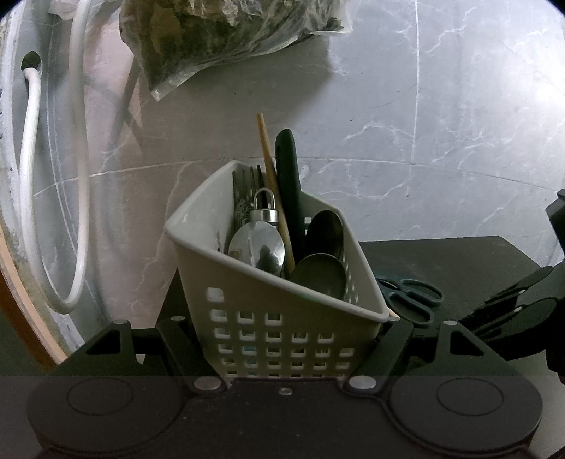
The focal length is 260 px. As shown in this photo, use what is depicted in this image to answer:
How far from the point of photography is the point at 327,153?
0.363m

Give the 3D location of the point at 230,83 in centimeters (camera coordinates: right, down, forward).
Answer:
(-7.4, -21.2, 29.9)

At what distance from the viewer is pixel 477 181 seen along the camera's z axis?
410mm

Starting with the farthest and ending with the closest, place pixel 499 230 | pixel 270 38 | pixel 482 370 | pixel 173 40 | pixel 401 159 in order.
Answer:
pixel 499 230 → pixel 401 159 → pixel 270 38 → pixel 173 40 → pixel 482 370

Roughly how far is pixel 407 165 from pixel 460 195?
0.145 meters

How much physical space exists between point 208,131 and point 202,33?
16.9cm

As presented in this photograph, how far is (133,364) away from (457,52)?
1.784ft

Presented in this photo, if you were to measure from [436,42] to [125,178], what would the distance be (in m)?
0.540

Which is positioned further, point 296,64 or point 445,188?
point 445,188

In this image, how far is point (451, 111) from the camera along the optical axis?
343 mm

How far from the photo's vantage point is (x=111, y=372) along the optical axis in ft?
0.182

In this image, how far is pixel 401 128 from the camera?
1.160 feet

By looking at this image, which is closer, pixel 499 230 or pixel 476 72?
pixel 476 72

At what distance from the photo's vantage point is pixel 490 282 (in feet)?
1.065

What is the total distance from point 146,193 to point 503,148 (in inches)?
26.33

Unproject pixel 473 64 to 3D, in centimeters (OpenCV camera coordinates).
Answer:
(33.4, -31.9, 29.9)

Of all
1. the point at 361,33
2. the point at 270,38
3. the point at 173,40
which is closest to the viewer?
the point at 173,40

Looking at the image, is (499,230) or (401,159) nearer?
(401,159)

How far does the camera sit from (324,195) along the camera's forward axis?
393mm

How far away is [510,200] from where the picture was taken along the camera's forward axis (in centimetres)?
43.9

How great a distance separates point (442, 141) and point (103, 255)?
623mm

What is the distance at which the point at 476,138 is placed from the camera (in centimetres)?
36.8

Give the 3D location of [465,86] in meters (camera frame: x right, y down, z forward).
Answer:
(0.315, -0.275, 0.320)
